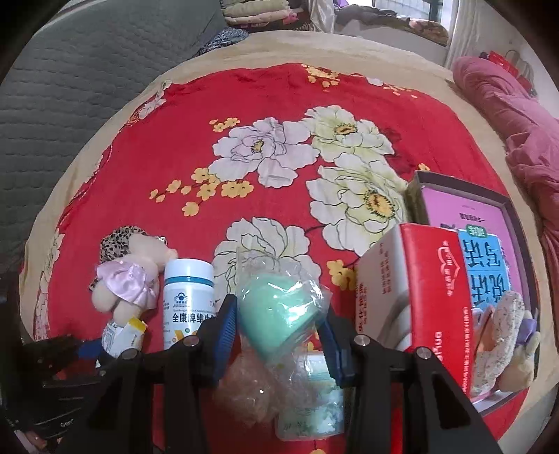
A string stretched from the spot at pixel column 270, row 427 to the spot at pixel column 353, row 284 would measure 0.15 meters.
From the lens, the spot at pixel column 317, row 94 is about 0.36 meters away.
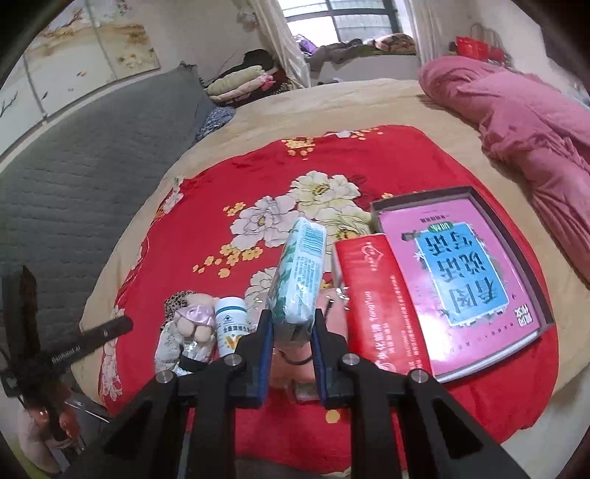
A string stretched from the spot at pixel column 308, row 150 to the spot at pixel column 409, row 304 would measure 0.53 meters.
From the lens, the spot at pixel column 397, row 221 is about 0.36 meters away.
